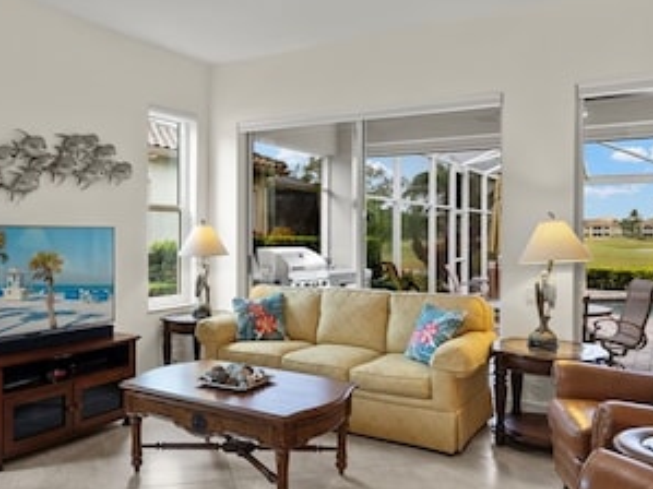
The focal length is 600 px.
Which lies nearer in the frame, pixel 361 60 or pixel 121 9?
pixel 121 9

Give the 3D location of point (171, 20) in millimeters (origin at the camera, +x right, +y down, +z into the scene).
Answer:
(-1166, -1665, 4380)

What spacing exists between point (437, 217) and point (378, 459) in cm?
242

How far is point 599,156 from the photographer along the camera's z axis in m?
4.27

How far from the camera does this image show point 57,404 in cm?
357

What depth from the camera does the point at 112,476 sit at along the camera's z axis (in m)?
3.18

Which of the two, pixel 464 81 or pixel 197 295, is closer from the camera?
pixel 464 81

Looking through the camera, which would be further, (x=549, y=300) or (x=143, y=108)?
(x=143, y=108)

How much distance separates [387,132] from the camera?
16.7ft

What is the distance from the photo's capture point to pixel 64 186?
4.26 metres

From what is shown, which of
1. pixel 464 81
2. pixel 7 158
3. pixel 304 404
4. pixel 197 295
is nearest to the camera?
pixel 304 404

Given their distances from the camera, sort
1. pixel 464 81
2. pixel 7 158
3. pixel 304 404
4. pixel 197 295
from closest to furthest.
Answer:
pixel 304 404 < pixel 7 158 < pixel 464 81 < pixel 197 295

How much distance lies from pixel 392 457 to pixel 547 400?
1.38 m

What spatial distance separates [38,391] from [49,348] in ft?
0.85

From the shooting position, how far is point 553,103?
4.26 m

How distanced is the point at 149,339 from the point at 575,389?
10.9 ft

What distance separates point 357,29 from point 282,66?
0.85 m

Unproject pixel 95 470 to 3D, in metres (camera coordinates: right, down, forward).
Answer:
(-1.29, 1.25, 3.26)

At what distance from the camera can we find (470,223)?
5221 mm

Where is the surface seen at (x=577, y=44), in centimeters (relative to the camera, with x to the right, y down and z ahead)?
(167, -135, 417)

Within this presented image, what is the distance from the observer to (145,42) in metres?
4.87

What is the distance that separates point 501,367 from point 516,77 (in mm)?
2046

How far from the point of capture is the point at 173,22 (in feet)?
14.5
